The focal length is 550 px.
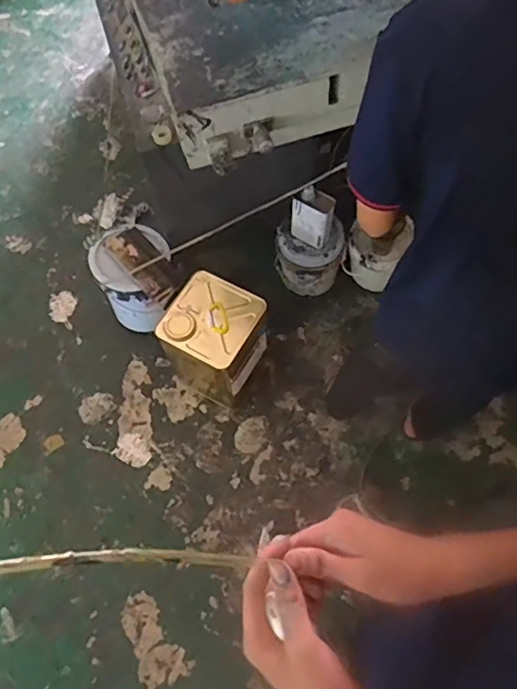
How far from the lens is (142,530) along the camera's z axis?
1637 millimetres

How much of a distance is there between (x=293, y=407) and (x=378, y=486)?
13.88 inches

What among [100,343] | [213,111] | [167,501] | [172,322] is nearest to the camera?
[213,111]

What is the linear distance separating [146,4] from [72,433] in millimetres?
1246

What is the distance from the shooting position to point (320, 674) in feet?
1.440

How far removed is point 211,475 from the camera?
1698 millimetres

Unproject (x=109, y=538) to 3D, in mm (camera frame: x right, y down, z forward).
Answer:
(-433, 567, 1615)

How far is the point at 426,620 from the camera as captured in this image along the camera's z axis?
533 millimetres

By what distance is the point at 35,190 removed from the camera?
84.96 inches

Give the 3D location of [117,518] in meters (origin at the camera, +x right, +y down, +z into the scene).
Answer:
(-0.419, 0.520, 1.655)

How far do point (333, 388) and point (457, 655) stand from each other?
125.9 cm

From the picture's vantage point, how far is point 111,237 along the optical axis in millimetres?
1694

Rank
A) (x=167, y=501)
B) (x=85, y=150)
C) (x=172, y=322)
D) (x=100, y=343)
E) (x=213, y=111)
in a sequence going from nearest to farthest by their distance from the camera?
1. (x=213, y=111)
2. (x=172, y=322)
3. (x=167, y=501)
4. (x=100, y=343)
5. (x=85, y=150)

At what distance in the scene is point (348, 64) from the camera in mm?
1249

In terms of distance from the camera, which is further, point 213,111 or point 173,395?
point 173,395

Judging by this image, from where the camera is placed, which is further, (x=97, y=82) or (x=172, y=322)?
(x=97, y=82)

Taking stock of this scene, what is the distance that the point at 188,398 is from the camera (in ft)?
5.883

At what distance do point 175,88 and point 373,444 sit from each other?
3.736ft

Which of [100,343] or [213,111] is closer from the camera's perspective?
[213,111]

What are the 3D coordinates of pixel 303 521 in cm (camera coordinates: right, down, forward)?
(13.1, 51.9, 162.7)

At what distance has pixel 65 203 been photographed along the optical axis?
6.997 ft

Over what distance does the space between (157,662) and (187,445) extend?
23.31 inches

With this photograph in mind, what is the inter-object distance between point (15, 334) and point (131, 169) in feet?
2.521
